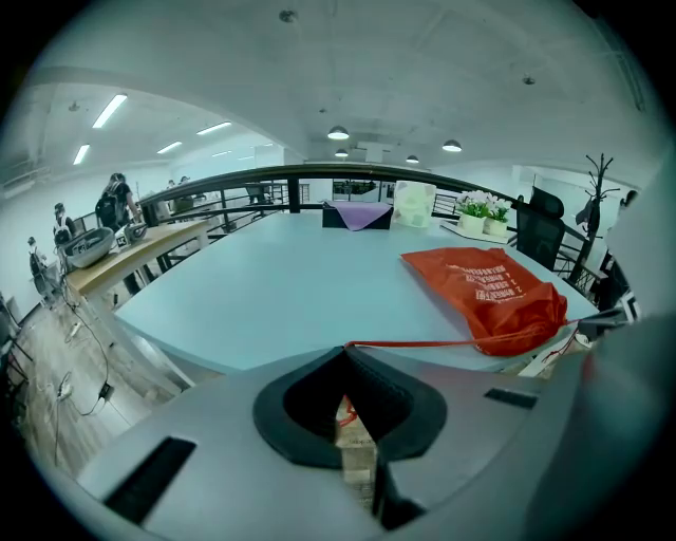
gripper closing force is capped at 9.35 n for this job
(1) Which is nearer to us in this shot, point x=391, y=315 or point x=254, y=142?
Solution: point x=391, y=315
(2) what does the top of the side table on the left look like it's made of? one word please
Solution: wood
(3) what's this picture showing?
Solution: a gripper's view of a pale table with a red drawstring bag on it, in a big open office-like room.
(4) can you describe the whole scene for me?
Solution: a gripper is in front of a light-coloured table holding a red bag with white printing, and the bag's cord runs to the gripper. at the back of the table there's a dark box with purple on it, a pale patterned item and some potted flowers. around it is a bright room with ceiling lights, a black railing, an office chair and some people off to the left.
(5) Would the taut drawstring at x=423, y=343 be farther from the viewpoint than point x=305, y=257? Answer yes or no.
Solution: no
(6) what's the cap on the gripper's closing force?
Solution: the closing force is capped at 9.35 n.
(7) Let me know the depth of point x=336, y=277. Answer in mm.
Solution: 269
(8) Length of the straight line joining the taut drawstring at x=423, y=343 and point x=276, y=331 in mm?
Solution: 163
